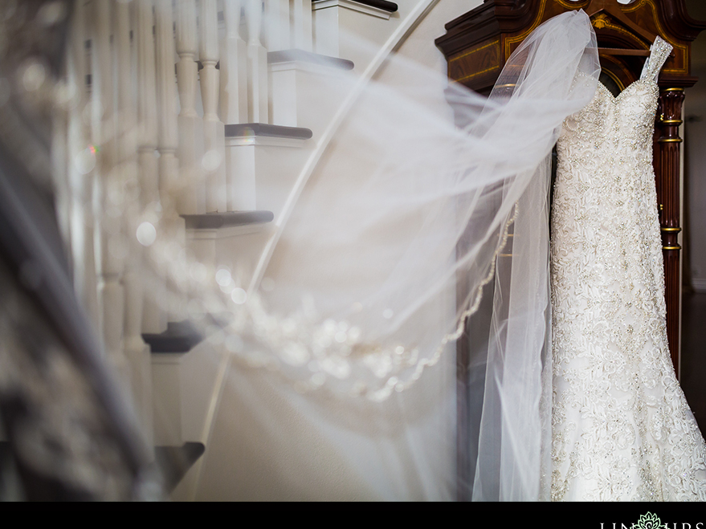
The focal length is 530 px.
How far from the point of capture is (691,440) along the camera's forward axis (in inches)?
62.1

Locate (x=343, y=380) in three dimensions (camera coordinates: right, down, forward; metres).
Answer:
(-0.03, 0.34, 1.54)

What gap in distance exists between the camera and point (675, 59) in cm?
167

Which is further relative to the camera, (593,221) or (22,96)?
(593,221)

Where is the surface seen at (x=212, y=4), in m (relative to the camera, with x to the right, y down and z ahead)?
(-0.35, -0.65, 1.31)

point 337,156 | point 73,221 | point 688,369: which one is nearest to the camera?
point 73,221

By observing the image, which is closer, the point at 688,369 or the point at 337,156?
the point at 337,156

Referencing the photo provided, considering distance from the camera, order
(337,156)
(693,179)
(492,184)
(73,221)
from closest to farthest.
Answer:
(73,221)
(492,184)
(337,156)
(693,179)

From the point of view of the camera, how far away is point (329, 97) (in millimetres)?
1580

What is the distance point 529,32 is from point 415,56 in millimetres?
421

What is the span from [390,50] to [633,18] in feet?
2.39

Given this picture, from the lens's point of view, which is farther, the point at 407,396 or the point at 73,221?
the point at 407,396

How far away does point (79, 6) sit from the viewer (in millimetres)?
1034

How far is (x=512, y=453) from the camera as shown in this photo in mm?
1386

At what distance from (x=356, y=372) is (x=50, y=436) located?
2.51 ft

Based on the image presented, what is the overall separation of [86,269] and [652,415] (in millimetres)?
1553

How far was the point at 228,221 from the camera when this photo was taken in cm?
121

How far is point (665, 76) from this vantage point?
166 centimetres

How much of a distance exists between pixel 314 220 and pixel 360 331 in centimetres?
41

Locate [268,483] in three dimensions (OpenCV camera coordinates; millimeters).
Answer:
(-244, 633, 1526)

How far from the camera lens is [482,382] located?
155 centimetres

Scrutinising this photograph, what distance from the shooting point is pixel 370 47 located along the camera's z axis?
1.69 meters

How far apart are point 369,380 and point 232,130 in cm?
78
